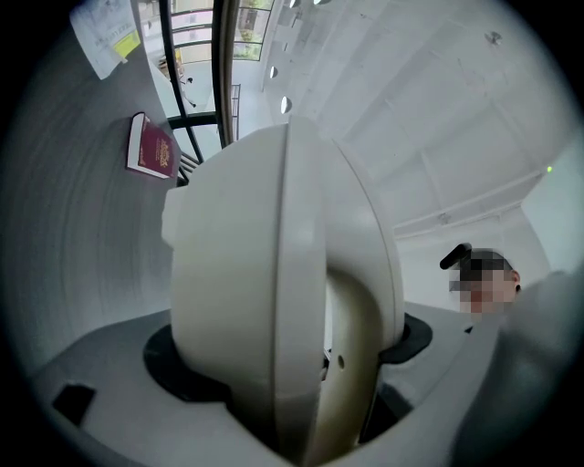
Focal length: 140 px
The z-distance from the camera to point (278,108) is 447.5 centimeters.
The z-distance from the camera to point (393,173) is 215.3 centimeters.
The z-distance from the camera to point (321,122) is 366.1 centimeters.
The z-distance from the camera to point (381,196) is 251.2 centimeters.
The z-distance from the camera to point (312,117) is 390.5 centimeters.
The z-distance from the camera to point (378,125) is 217.2 centimeters.
